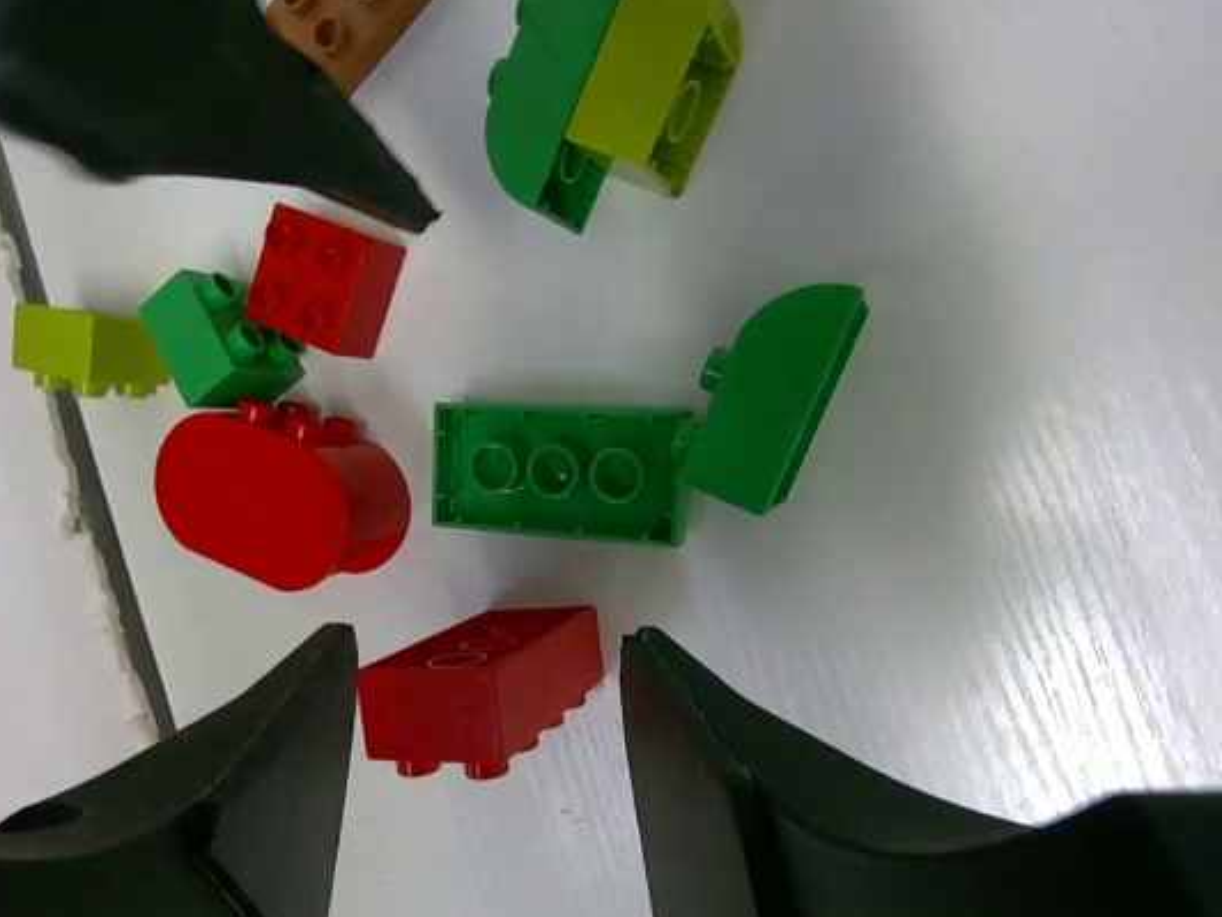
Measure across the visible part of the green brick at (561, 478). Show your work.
Actual span: about 3.1 cm
Opposite edges: (559, 537), (564, 408)
Apparent span = sqrt((564 - 559)^2 + (537 - 408)^2) = 129 px
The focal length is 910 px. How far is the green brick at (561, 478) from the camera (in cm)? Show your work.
Depth = focal length * actual span / apparent span = 910 * 3.1 / 129 = 21.9 cm
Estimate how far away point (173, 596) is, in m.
0.286
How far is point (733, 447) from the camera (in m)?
0.181
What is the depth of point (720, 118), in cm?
20.5
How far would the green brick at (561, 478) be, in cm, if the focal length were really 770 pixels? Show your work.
Depth = focal length * actual span / apparent span = 770 * 3.1 / 129 = 18.5 cm
